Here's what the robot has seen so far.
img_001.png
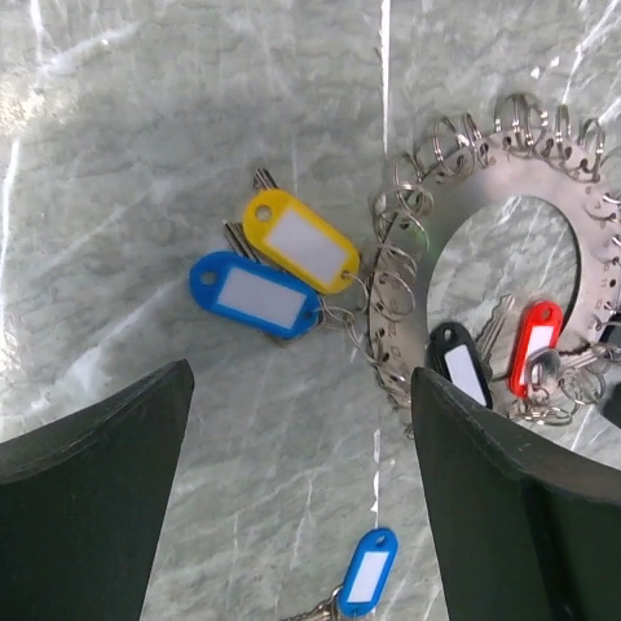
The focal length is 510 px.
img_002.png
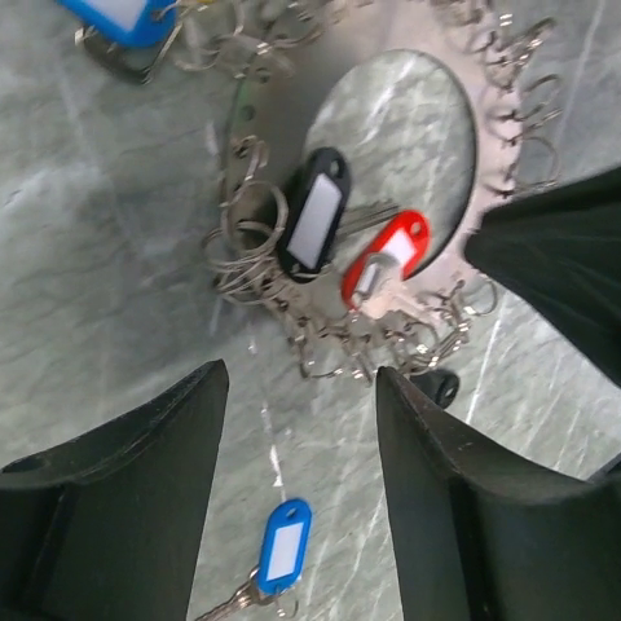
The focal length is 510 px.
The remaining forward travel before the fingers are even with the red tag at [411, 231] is 7.5 centimetres.
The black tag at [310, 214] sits 5.3 centimetres from the gripper's fingertips.
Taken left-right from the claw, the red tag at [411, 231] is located 4.2 centimetres to the right.
